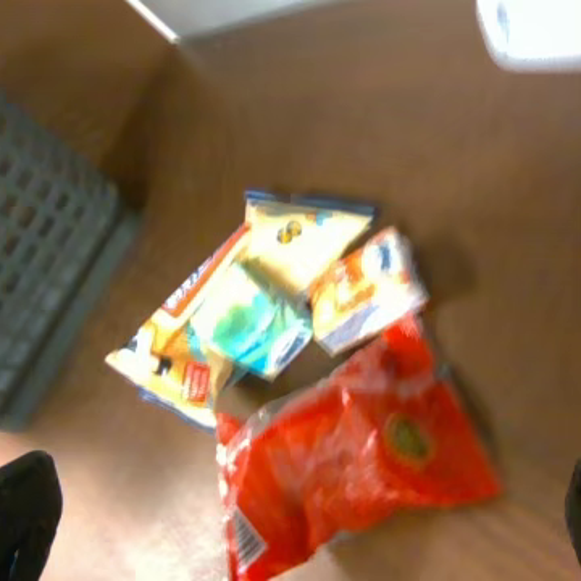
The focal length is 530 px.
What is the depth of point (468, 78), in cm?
40.4
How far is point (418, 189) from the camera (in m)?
0.383
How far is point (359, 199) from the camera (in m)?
0.422
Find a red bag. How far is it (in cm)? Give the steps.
Pixel: (360, 449)
Edge pixels: (222, 490), (458, 404)
Size in the image = √((458 - 222)² + (490 - 404)²) = 251 px
Real size ≈ 13.4 cm
Distance = focal length × real size / size in the image = 530 × 13.4 / 251 = 28.3 cm
